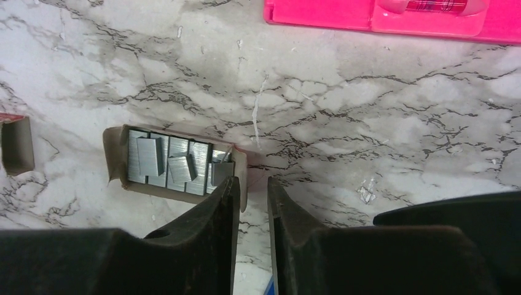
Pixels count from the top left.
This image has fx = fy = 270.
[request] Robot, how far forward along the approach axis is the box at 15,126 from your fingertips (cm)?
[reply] approximately 4.0 centimetres
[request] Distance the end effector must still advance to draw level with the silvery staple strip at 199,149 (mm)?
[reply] approximately 25 millimetres
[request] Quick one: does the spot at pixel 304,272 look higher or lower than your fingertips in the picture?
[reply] lower
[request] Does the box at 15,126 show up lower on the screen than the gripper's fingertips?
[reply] no
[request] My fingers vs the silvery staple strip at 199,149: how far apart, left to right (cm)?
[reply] left 3.3 centimetres
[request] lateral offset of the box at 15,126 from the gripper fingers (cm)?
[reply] left 15.4 centimetres
